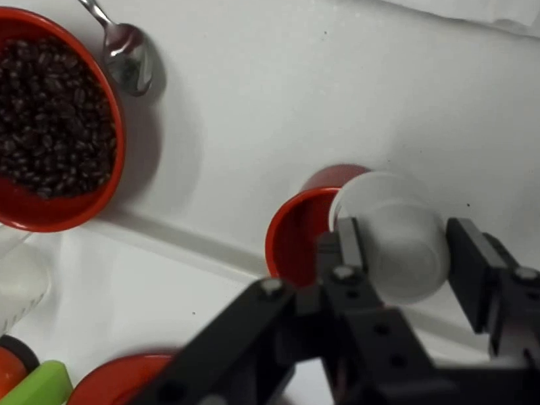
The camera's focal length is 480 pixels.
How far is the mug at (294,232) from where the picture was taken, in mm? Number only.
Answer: 353
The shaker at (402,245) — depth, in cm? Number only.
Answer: 15.2
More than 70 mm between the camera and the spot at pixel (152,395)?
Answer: Yes.
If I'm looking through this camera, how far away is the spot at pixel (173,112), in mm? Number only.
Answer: 390
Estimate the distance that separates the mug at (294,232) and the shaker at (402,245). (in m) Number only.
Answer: 0.203
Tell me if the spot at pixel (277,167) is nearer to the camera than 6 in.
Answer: No.
